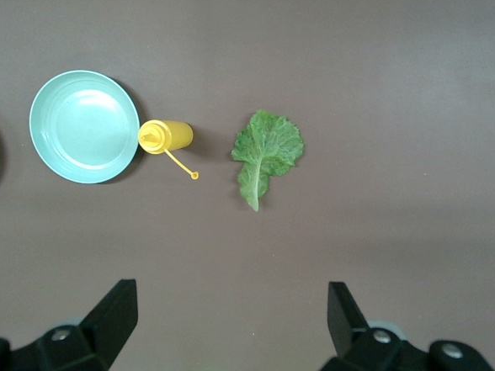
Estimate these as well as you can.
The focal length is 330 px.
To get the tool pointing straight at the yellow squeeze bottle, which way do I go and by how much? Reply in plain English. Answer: Approximately 0.110 meters left and 0.073 meters up.
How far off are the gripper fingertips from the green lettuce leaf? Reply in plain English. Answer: It measures 0.422 meters.
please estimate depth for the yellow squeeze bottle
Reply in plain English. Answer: Estimated at 0.444 meters.
